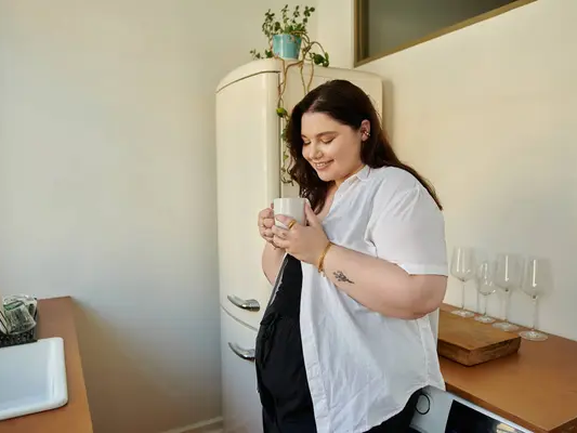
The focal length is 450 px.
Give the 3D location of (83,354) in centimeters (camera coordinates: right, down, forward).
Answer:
(-89, 60, 194)

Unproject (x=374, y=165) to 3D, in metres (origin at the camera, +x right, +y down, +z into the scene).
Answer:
(0.19, -0.11, 1.00)

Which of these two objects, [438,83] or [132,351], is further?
[132,351]

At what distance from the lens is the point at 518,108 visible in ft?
4.83

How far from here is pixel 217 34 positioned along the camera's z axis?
210 cm

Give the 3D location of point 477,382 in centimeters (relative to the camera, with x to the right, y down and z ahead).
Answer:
(45, 39, 106)

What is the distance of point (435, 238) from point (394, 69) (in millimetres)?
1283

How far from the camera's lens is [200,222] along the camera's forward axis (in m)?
2.13

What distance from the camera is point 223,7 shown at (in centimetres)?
211

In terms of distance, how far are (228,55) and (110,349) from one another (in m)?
1.45

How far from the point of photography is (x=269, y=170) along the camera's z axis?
1.62 meters

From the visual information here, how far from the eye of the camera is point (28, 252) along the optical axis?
1794 mm

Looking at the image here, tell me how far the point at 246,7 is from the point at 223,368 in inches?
67.4

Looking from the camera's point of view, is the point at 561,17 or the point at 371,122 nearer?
the point at 371,122

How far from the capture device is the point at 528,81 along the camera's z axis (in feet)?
4.72

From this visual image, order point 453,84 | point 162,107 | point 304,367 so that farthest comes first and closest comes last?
point 162,107, point 453,84, point 304,367

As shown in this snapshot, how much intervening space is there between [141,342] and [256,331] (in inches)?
25.6

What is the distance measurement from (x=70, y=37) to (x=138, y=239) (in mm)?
874

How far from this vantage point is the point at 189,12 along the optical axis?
6.67ft

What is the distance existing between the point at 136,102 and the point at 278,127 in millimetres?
733

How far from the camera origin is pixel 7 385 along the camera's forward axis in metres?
1.25

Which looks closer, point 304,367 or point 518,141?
point 304,367

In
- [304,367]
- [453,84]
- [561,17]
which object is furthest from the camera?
[453,84]
